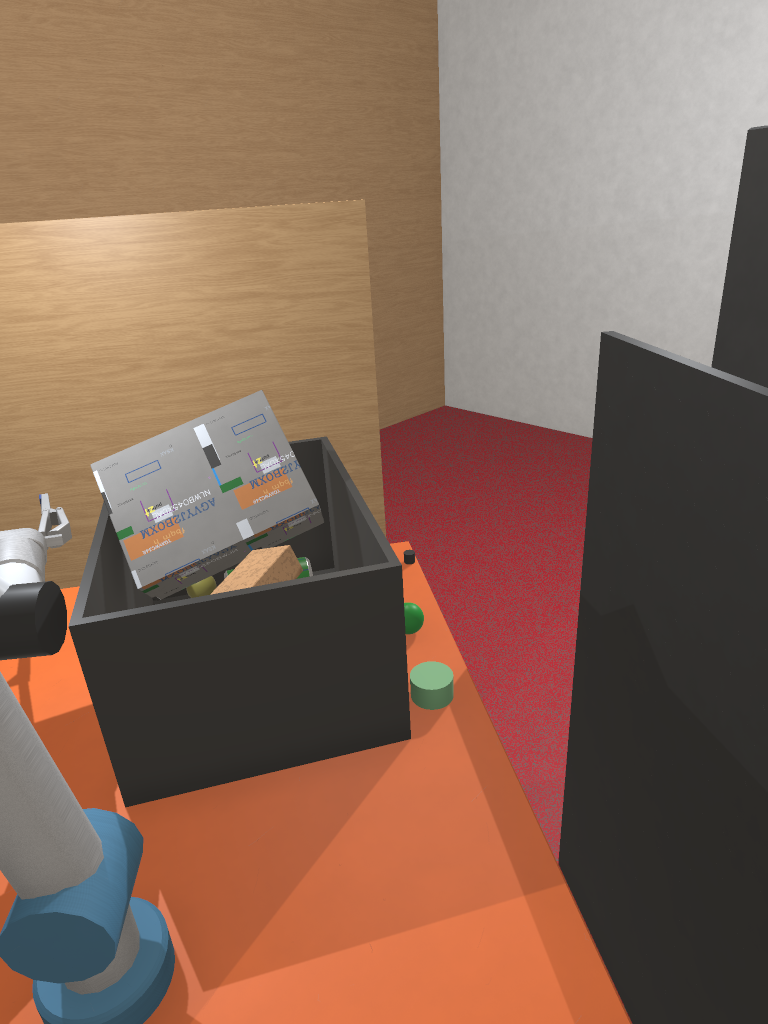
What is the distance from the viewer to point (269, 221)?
3.911 feet

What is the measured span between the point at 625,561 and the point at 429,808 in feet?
1.935

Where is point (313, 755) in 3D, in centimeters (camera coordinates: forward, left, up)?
(71.3, 7.4, -25.7)

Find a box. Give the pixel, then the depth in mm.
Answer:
[205, 496], 792 mm

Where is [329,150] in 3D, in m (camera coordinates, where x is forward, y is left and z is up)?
(3.699, 0.299, 1.982)

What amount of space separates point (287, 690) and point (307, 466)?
408mm

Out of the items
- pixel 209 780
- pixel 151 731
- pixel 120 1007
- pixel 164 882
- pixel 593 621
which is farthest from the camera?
pixel 593 621

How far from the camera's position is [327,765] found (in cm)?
71.2

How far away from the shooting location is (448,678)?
781 millimetres

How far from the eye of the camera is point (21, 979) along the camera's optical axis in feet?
1.744

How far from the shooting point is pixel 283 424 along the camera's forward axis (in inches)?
53.17

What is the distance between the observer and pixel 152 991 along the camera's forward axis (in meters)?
0.496

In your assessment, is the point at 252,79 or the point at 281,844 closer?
the point at 281,844

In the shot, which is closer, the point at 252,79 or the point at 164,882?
the point at 164,882

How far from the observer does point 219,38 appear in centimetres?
312.3

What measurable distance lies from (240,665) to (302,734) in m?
0.112

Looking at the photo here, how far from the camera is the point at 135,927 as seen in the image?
0.514 metres

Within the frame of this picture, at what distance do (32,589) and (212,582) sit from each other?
381 mm
